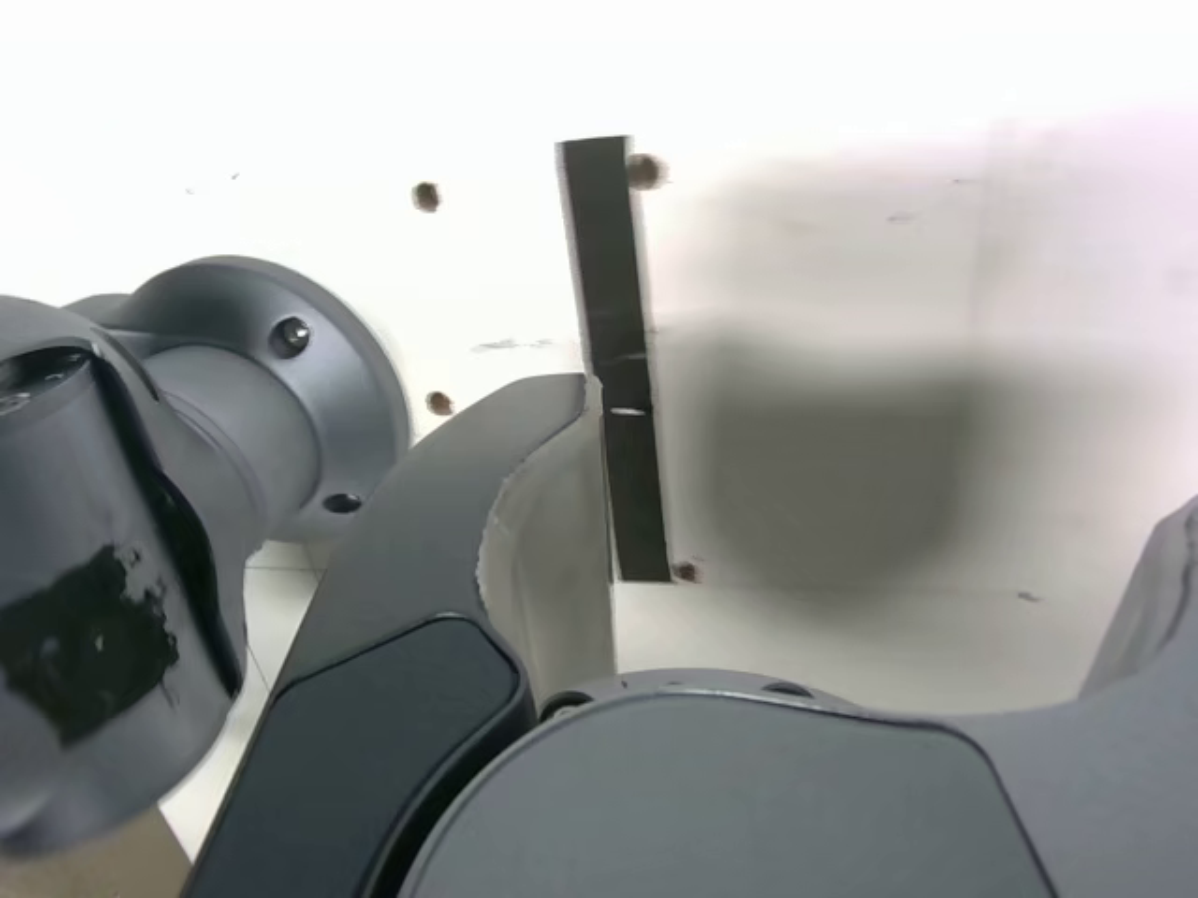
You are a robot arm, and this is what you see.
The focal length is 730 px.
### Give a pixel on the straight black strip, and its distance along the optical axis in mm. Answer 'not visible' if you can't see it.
x=616, y=356, 225 mm

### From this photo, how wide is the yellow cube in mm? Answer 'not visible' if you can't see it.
not visible

